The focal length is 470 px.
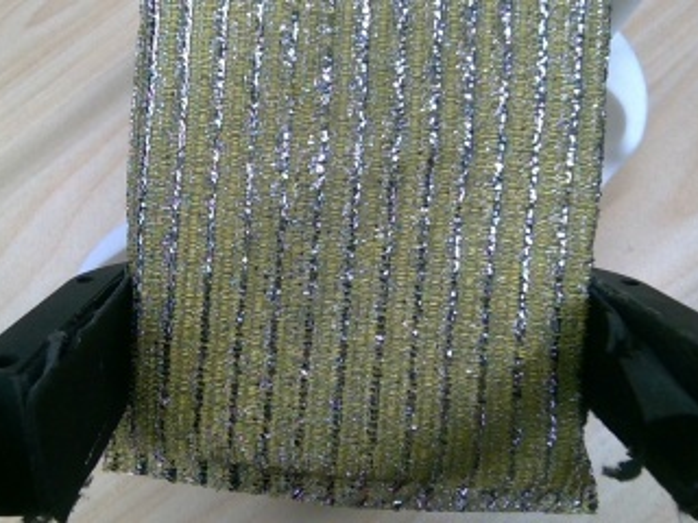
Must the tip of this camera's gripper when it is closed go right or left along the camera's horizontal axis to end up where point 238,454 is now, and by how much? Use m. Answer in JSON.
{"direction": "left", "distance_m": 0.019}

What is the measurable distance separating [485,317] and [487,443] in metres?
0.021

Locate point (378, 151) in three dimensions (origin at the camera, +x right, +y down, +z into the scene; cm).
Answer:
(0.5, -1.8, 7.8)

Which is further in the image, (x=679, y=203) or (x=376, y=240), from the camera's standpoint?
(x=679, y=203)

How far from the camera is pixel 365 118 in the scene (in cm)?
7.8

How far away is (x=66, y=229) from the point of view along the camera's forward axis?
148 millimetres

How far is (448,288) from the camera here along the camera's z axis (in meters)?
0.079

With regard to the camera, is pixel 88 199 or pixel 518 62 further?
pixel 88 199

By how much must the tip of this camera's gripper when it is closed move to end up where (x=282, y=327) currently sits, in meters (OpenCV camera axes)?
(-0.011, 0.005, -0.034)

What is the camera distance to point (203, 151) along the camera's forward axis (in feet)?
0.253

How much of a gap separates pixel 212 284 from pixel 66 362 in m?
0.025

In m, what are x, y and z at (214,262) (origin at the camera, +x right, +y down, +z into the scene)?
(-0.023, 0.000, 0.078)

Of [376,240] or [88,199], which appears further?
[88,199]

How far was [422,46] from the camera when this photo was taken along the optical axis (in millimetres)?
78

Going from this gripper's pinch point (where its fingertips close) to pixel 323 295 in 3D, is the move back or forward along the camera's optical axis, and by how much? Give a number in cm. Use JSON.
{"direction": "back", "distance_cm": 3.4}

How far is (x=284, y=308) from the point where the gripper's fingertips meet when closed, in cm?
3.6

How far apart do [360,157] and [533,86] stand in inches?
1.19

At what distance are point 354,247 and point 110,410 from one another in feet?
0.158

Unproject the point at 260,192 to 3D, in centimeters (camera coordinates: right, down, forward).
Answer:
(-1.5, -1.1, 7.8)

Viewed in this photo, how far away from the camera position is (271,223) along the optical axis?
0.256 feet

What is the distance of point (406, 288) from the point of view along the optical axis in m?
0.079

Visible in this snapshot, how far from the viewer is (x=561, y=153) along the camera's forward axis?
7.9cm

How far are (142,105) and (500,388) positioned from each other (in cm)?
7.6

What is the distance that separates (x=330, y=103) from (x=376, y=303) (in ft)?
0.111

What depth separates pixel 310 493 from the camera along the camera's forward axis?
80 mm
